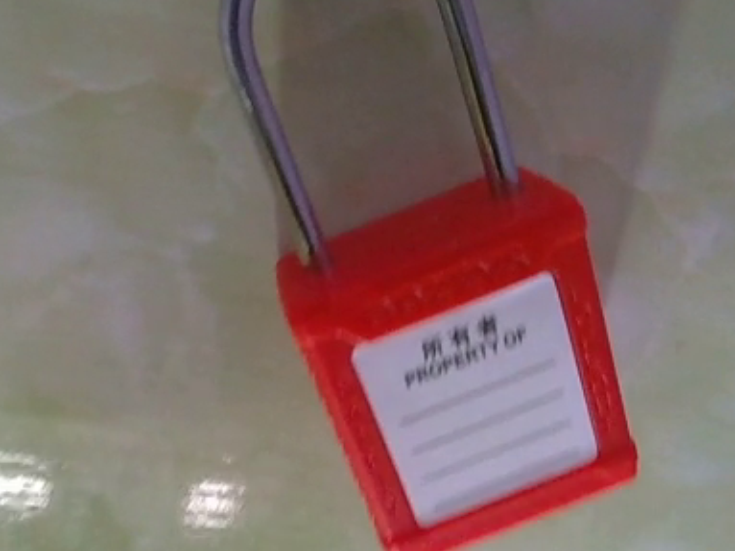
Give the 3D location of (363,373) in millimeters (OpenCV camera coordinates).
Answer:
(-1, 12, 94)

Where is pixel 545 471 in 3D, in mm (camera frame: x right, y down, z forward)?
(25, 27, 105)

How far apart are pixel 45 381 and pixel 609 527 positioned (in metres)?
0.102

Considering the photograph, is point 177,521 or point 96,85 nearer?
point 96,85

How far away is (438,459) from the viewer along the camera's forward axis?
0.101 m

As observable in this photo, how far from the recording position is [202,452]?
0.381 ft

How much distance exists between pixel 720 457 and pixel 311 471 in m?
0.075

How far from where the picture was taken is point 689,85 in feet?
0.366

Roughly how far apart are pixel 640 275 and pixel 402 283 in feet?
0.159

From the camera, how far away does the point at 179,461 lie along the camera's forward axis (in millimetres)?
116

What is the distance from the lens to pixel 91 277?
0.103 m

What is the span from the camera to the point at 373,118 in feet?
0.339

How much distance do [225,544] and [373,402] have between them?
47 millimetres

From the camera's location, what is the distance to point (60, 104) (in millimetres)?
94

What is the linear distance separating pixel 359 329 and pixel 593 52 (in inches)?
2.02

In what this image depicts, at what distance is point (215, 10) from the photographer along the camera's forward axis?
95mm

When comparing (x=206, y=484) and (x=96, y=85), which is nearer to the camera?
(x=96, y=85)

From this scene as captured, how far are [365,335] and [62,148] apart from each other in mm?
47

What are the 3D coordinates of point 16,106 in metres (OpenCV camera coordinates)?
(-0.045, -0.022, 0.093)

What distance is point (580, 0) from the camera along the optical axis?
0.341 ft
